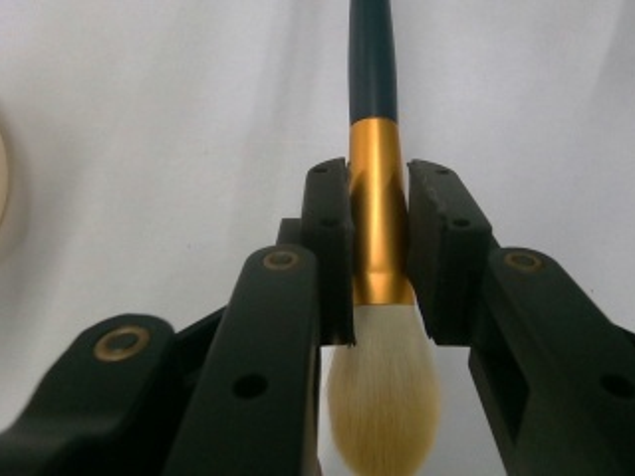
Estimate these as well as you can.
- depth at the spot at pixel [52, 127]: 18.3 centimeters
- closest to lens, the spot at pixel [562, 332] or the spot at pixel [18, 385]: The spot at pixel [562, 332]
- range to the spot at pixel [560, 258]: 16.4 centimeters
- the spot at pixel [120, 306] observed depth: 17.7 centimeters
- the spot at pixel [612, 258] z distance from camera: 16.2 centimeters
